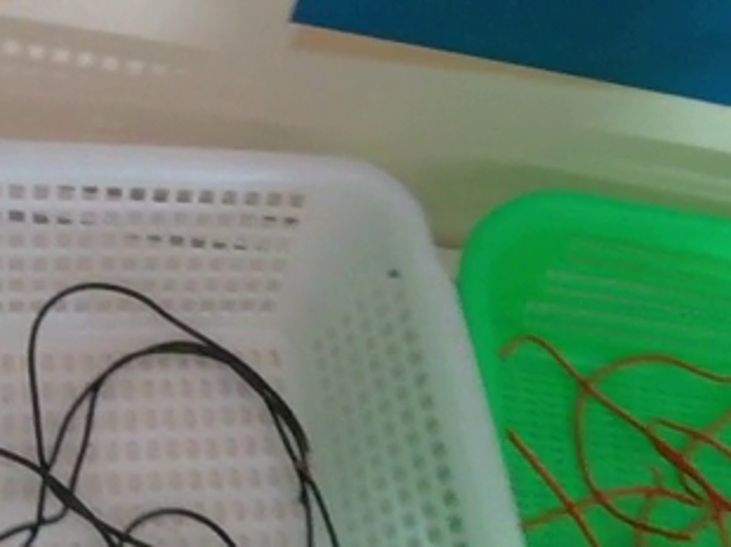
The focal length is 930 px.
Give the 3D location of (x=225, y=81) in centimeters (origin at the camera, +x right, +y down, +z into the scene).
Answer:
(-7.1, -9.6, 46.4)

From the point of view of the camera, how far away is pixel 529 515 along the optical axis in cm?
47.5

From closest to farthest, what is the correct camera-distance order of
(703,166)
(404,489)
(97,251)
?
1. (404,489)
2. (97,251)
3. (703,166)

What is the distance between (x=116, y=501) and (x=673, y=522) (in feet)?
0.94

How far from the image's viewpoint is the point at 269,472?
1.447 feet

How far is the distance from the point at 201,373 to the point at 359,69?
0.17m

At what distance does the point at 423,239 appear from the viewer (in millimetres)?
423

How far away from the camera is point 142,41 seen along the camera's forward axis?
438mm

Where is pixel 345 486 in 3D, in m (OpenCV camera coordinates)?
(-0.010, 0.099, 0.431)

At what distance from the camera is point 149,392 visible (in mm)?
442

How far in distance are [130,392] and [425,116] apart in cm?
20.8

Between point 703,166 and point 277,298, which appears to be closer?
point 277,298

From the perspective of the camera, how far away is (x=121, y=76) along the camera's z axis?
1.493ft

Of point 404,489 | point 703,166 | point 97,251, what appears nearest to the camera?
point 404,489

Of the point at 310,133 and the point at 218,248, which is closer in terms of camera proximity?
the point at 218,248

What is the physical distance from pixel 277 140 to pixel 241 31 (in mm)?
77

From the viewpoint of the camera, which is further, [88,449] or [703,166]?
[703,166]

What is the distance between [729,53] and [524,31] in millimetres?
101

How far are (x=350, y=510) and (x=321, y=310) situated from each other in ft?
0.33

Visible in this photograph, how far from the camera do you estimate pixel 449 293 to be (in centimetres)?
41.2

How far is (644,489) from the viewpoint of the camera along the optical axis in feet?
1.64

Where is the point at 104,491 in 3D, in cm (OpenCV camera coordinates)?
(-11.9, 10.0, 40.9)

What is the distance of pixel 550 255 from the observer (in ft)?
1.59
